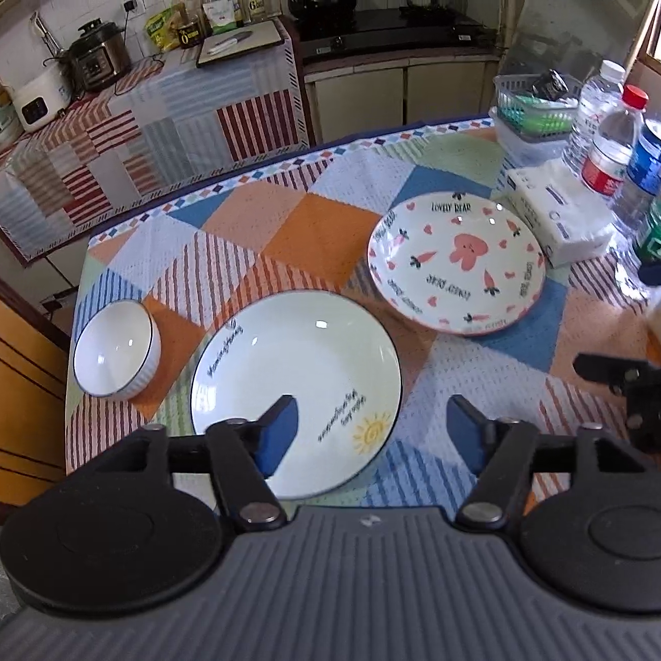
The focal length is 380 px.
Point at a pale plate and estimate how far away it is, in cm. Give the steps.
Location: (458, 265)
Endpoints: (371, 234), (540, 290)
Span in the image = √((540 - 371)² + (290 - 234)²) = 178 px
Real span ≈ 19.6 cm
Depth = focal length × real span / span in the image = 380 × 19.6 / 178 = 41.8 cm
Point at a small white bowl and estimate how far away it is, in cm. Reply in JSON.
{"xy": [116, 359], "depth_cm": 37.1}
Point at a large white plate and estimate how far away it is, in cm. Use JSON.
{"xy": [313, 347], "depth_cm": 36.4}
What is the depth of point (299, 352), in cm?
36.3
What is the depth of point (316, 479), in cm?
28.4
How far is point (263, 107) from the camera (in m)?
1.098
